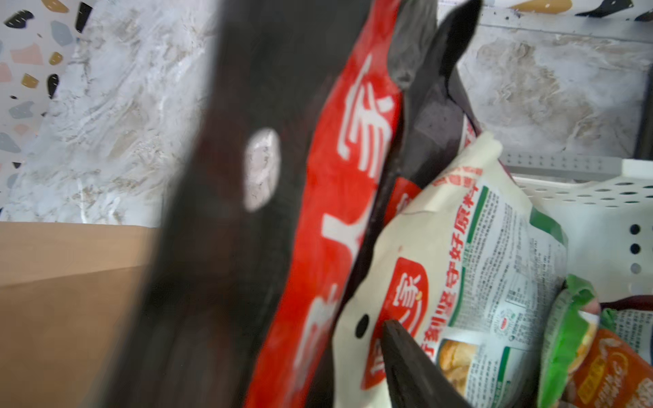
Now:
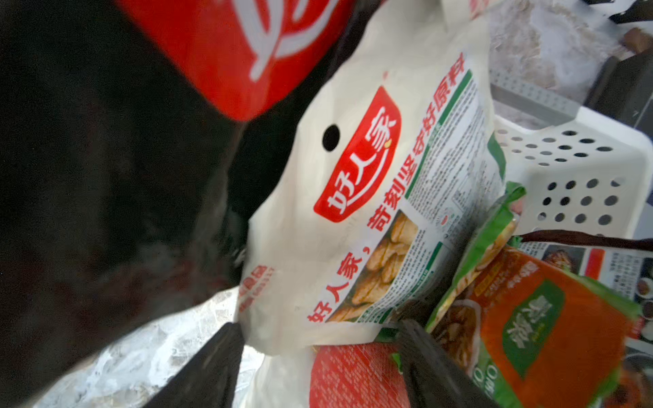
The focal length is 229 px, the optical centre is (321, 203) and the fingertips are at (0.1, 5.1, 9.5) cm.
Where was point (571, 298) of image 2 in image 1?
out of view
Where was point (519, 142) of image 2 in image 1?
[567, 195]
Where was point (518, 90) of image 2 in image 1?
[537, 164]
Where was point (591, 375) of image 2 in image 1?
out of view
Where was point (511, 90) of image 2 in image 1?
[529, 166]
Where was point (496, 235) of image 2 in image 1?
[577, 344]
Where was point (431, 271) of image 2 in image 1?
[506, 382]
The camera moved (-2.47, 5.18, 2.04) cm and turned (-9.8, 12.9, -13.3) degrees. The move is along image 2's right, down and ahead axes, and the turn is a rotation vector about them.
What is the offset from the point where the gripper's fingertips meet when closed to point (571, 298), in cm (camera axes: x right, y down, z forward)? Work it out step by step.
Same point in image 1: out of view, so can't triangulate
Estimated depth ≈ 11.0 cm
Right of the camera ≈ 12.1 cm
Down from the camera ≈ 4.3 cm
Offset = (right, down, depth) - fingertips = (12.1, 4.3, 11.0) - (0.1, 5.1, 9.5) = (12.0, -0.8, 1.5) cm
Between the fingers? no
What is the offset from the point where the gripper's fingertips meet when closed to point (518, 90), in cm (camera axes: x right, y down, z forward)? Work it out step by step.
Same point in image 1: (537, 164)
Lens distortion: small
With the camera's turn undone = (537, 164) rotated by (9.8, -12.9, 13.3) degrees = (466, 171)
Shift in y = 171 - 90 = 81 px
Pixels from centre = 171 - 203 = -32 px
Depth = (focal length · move down - pixels from centre · move ahead) / shift = (229 · 5.18 - (-32) · 2.04) / 81 = (1186.22 - (-65.28)) / 81 = 1251.5 / 81 = 15.5 cm
Right of the camera ≈ 13.4 cm
Down from the camera ≈ -7.2 cm
Offset = (right, down, depth) - fingertips = (13.4, -7.2, 15.5) - (0.1, 5.1, 9.5) = (13.3, -12.3, 6.0) cm
Between the fingers? no
